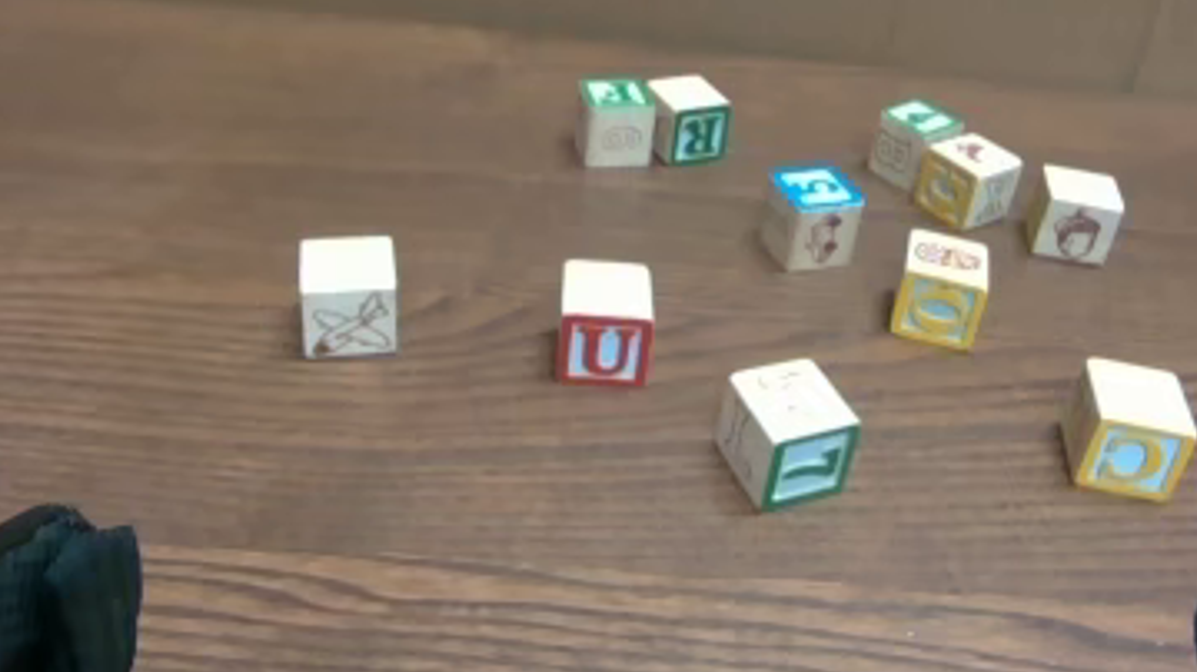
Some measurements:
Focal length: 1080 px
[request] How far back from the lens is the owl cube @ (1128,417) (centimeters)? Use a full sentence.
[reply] The distance from the camera to the owl cube @ (1128,417) is 32.9 centimetres.
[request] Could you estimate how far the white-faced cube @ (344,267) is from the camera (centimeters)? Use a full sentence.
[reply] The white-faced cube @ (344,267) appears at a camera distance of 35.3 centimetres.
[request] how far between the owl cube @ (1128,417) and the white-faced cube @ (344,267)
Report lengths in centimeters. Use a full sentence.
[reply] The distance of the owl cube @ (1128,417) from the white-faced cube @ (344,267) is about 25.1 centimetres.
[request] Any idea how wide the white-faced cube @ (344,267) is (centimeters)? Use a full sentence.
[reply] The breadth of the white-faced cube @ (344,267) is about 2.9 centimetres.
